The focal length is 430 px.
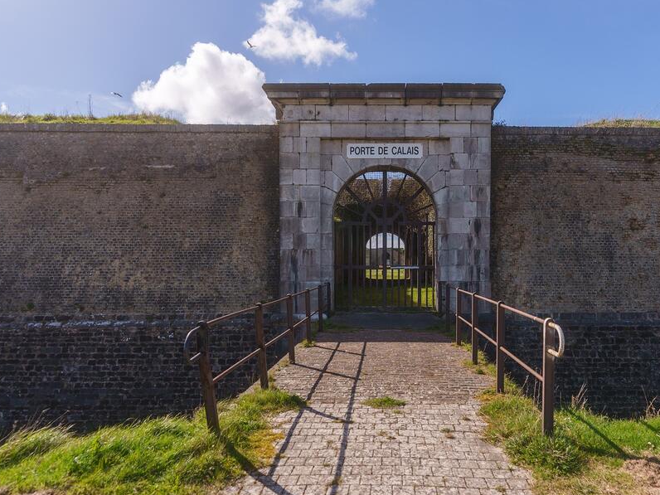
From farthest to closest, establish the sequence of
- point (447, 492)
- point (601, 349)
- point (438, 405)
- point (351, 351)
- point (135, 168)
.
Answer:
1. point (135, 168)
2. point (601, 349)
3. point (351, 351)
4. point (438, 405)
5. point (447, 492)

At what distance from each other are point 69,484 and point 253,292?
22.7 feet

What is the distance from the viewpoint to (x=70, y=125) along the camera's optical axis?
11.1 m

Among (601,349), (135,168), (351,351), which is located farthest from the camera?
(135,168)

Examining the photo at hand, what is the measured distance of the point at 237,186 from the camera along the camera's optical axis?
1041 cm

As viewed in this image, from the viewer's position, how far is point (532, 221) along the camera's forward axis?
9433 mm

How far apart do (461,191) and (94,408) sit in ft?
28.9

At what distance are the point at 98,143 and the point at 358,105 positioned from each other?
244 inches

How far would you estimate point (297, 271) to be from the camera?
31.7 ft

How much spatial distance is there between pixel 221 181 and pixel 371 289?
4421 millimetres

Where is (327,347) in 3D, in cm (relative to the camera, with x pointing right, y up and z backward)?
(-1, -161, -687)

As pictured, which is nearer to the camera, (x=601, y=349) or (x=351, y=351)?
(x=351, y=351)

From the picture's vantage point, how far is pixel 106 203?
10.7m

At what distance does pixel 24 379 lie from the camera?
9.41 metres

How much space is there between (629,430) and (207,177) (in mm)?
9517

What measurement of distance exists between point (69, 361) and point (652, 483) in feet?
33.1

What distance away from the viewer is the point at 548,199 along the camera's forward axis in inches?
374

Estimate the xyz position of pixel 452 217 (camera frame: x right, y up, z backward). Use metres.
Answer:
(2.73, 0.65, -9.37)

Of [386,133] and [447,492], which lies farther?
[386,133]

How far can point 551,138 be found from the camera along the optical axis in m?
9.73

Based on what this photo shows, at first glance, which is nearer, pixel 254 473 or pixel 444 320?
pixel 254 473

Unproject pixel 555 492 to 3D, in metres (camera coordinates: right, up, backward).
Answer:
(1.46, -1.59, -2.56)

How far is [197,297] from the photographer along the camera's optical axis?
32.9 feet
